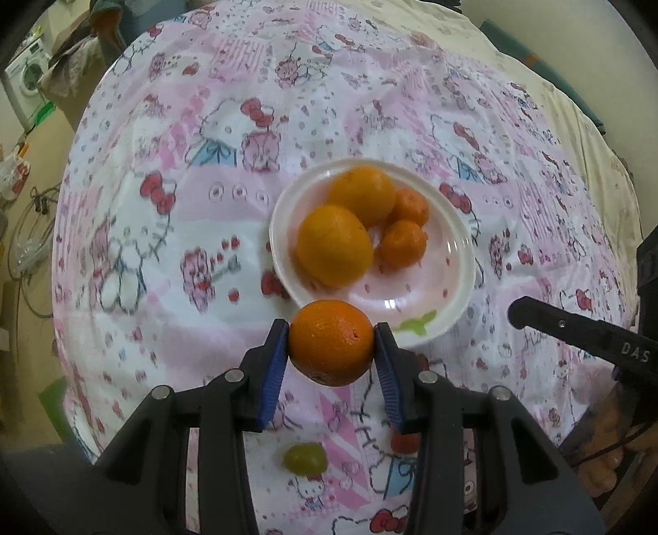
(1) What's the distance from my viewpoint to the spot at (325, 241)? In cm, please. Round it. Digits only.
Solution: 18
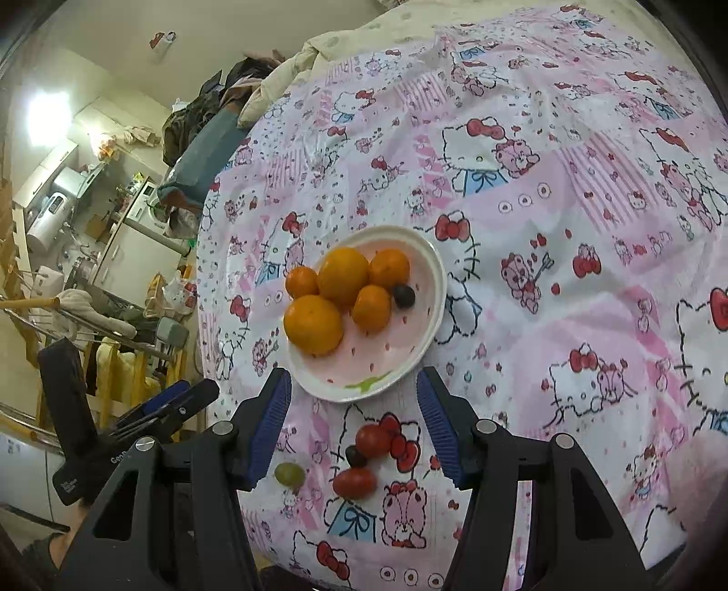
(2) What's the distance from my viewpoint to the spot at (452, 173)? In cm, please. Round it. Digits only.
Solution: 29
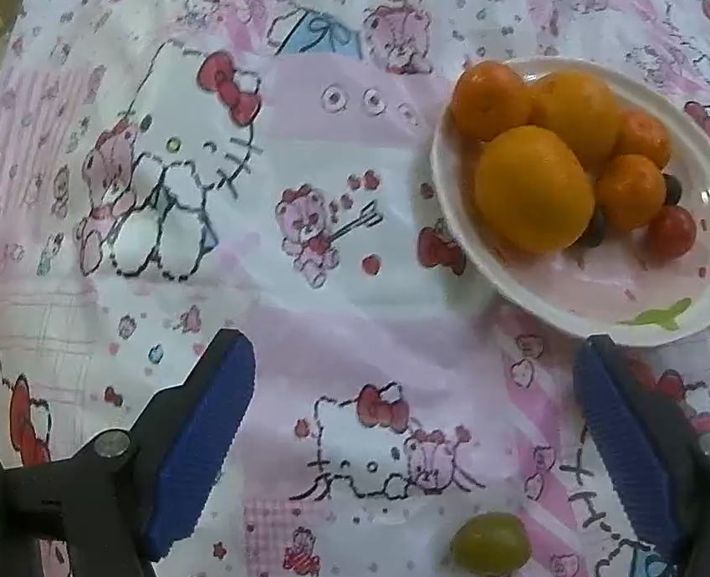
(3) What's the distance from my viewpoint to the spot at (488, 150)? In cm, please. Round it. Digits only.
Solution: 23
